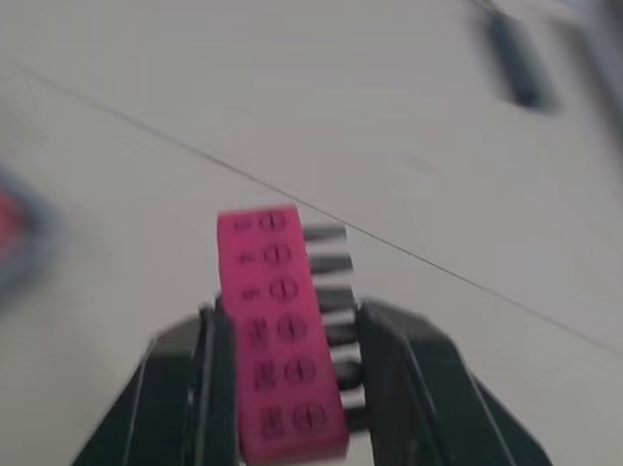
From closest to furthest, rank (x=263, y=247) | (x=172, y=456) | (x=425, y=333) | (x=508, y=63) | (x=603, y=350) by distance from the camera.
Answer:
(x=172, y=456)
(x=425, y=333)
(x=263, y=247)
(x=603, y=350)
(x=508, y=63)

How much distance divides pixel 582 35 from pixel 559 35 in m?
0.026

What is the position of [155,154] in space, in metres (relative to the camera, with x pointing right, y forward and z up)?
(-0.077, 0.279, 0.039)

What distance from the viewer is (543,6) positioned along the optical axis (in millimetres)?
542

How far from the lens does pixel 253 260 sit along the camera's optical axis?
0.335 feet

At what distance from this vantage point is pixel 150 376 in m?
0.069

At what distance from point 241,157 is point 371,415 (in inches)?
8.82

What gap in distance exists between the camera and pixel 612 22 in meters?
0.484

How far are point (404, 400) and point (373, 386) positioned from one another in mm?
14

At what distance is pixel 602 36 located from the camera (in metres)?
0.487

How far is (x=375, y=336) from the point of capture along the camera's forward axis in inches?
3.38

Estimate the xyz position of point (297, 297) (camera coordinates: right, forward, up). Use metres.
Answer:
(-0.002, 0.098, -0.011)

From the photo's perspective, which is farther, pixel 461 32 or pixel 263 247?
pixel 461 32

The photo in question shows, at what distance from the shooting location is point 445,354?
0.074 metres

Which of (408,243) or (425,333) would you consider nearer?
(425,333)

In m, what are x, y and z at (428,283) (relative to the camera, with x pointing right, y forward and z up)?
(0.053, 0.263, -0.023)

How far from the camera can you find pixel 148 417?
0.062 m

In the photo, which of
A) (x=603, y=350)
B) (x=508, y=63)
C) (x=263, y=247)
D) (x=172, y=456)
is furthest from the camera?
(x=508, y=63)

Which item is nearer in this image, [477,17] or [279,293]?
[279,293]

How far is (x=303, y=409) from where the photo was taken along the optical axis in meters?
0.084

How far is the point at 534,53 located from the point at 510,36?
2.6cm
